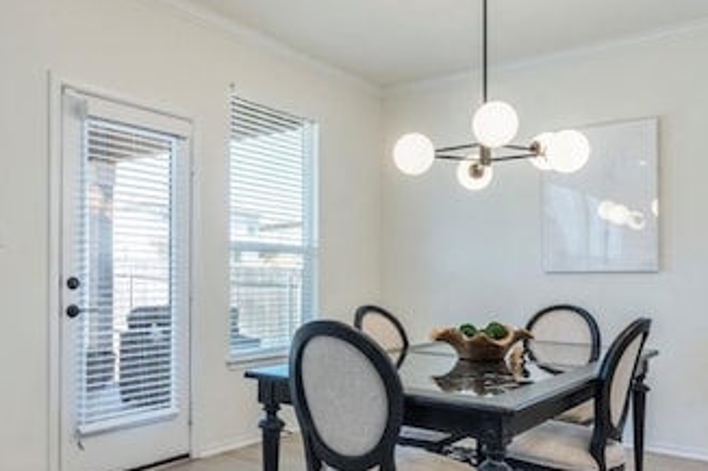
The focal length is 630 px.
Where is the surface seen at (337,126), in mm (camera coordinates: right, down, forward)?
(-142, -844, 5069)

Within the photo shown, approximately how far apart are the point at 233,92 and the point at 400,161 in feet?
5.69

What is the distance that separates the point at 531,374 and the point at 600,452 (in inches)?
14.2

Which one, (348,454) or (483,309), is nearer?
(348,454)

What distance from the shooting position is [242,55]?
4229mm

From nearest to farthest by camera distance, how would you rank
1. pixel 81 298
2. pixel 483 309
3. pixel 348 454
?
pixel 348 454 → pixel 81 298 → pixel 483 309

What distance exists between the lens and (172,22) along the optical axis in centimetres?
376

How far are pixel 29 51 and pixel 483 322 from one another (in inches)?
136

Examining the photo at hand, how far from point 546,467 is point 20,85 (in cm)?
286

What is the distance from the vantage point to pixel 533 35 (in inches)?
170

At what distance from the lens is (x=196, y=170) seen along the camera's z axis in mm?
3832

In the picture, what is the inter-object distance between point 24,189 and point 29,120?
1.10 ft

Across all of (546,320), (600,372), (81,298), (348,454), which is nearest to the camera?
(348,454)

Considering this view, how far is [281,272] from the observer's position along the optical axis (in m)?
4.51

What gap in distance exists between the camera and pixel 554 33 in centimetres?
428

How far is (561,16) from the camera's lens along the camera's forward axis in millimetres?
4012

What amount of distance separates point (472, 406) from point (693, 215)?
287 cm

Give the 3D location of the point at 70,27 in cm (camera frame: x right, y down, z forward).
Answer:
(-144, -104, 321)

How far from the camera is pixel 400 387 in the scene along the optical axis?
5.84 feet

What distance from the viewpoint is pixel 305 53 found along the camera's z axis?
467 centimetres

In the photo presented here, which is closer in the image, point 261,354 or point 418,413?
point 418,413

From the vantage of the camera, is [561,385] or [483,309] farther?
[483,309]

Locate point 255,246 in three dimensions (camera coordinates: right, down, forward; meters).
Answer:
(-0.69, 0.09, 4.30)
